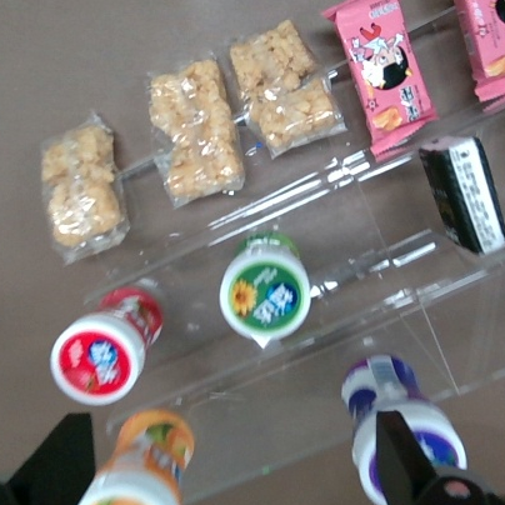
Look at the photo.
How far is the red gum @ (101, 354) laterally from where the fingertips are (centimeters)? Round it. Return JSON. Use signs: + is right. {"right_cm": -9}
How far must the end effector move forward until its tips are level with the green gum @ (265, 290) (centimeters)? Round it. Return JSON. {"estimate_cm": 14}
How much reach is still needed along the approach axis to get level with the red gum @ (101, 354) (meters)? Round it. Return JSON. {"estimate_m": 0.14}
